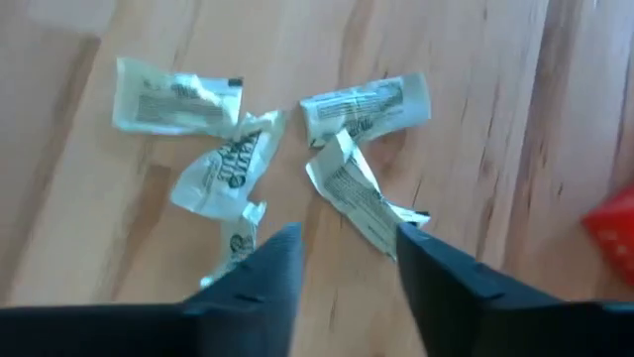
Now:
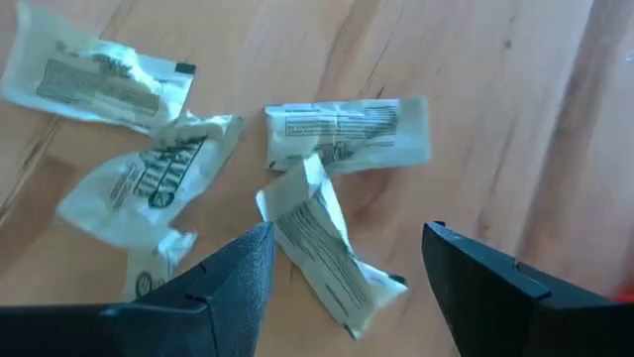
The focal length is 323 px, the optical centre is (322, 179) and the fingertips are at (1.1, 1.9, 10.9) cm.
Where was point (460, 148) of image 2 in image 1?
[457, 105]
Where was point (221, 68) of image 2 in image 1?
[261, 76]
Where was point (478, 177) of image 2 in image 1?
[476, 125]
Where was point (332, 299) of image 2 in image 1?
[374, 236]
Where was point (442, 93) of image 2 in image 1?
[436, 64]
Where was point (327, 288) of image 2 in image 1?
[369, 228]
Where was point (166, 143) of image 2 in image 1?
[234, 139]
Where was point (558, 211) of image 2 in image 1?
[548, 143]
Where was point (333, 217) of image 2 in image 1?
[366, 174]
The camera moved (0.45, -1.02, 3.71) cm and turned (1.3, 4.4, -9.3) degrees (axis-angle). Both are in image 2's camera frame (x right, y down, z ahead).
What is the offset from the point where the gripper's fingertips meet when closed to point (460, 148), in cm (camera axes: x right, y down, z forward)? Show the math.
In image 1: (457, 105)
Lens distortion: small
Corrected for the turn = (457, 105) rotated by (-1.3, -4.4, 9.3) degrees = (437, 135)
Disparity in x = 437 − 460 = -23 px
Pixels from centre = 437 − 322 = 115 px
Depth = (focal length × move right − pixels from centre × move ahead) / disparity = (323 × 0.45 − 115 × 3.71) / (-23) = (145.35 − 426.65) / (-23) = -281.3 / (-23) = 12.2 cm
Right of the camera = (x − centre x) × depth / focal length = (460 − 322) × 12.2 / 323 = 5.2 cm
Down from the camera = (y − centre y) × depth / focal length = (148 − 179) × 12.2 / 323 = -1.2 cm
Offset = (right, down, depth) − fingertips = (5.2, -1.2, 12.2) − (1.1, 1.9, 10.9) = (4.1, -3.1, 1.3) cm
Would the fingertips close on that exact spot? no
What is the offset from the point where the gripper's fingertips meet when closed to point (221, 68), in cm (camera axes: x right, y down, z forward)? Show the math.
In image 1: (261, 76)
Lens distortion: small
Corrected for the turn = (261, 76) rotated by (-1.3, -4.4, 9.3) degrees = (253, 72)
Disparity in x = 253 − 221 = 32 px
Pixels from centre = 253 − 322 = -69 px
Depth = (focal length × move right − pixels from centre × move ahead) / disparity = (323 × 0.45 − (-69) × 3.71) / 32 = (145.35 − (-255.99)) / 32 = 401.34 / 32 = 12.5 cm
Right of the camera = (x − centre x) × depth / focal length = (221 − 322) × 12.5 / 323 = -3.9 cm
Down from the camera = (y − centre y) × depth / focal length = (68 − 179) × 12.5 / 323 = -4.3 cm
Offset = (right, down, depth) − fingertips = (-3.9, -4.3, 12.5) − (1.1, 1.9, 10.9) = (-5.0, -6.2, 1.6) cm
Would the fingertips close on that exact spot? no
